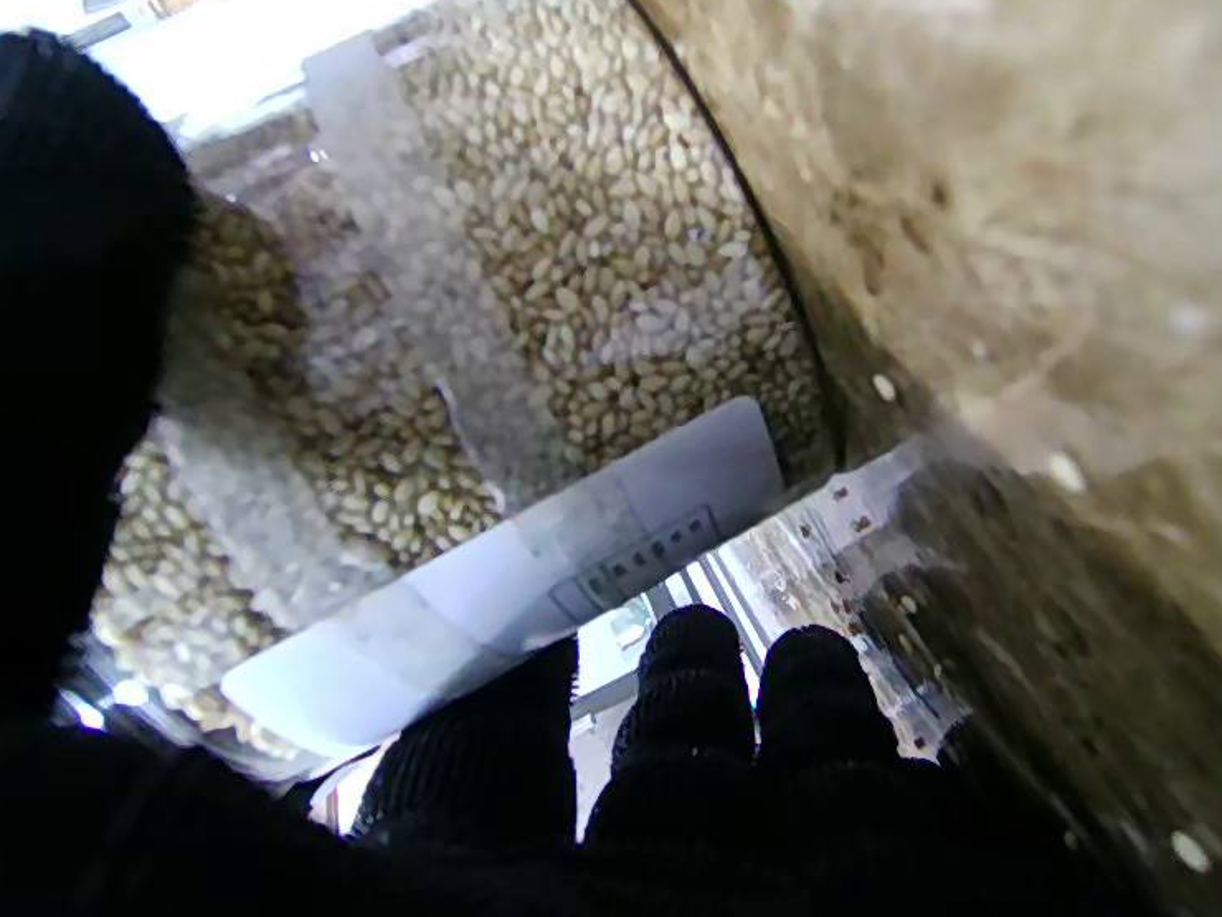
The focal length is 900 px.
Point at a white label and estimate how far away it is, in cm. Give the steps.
Position in the image: (514, 582)
Opposite edges: (265, 726), (774, 452)
Span in the image = √((774 − 265)² + (726 − 452)²) = 578 px
True span ≈ 5.8 cm
Distance from the camera = focal length × true span / span in the image = 900 × 5.8 / 578 = 9.0 cm
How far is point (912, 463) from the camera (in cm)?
8.4
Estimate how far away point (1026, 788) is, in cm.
9.9
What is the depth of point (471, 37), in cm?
9.1
